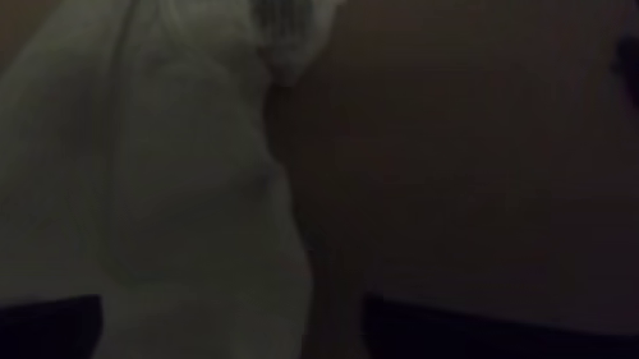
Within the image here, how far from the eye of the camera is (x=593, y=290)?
0.183 meters

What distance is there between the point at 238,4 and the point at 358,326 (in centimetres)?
15.3

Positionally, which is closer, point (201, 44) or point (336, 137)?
point (201, 44)

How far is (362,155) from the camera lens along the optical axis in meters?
0.208

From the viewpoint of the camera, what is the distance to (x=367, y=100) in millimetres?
216

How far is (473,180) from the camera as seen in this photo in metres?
0.202

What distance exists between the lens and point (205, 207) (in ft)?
0.620

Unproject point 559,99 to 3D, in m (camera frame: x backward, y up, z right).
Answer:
(-0.211, 0.043, 0.131)

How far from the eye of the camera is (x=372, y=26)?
228 millimetres

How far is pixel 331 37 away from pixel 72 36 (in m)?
0.135

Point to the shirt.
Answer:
(119, 175)

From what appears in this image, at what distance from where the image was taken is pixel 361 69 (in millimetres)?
221

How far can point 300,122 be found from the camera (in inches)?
8.44

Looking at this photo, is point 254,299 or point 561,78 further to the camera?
point 561,78

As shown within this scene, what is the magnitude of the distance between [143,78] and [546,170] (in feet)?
0.643

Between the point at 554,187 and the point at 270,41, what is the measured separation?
154mm

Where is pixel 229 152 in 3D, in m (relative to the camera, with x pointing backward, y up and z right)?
(-0.190, 0.012, -0.039)
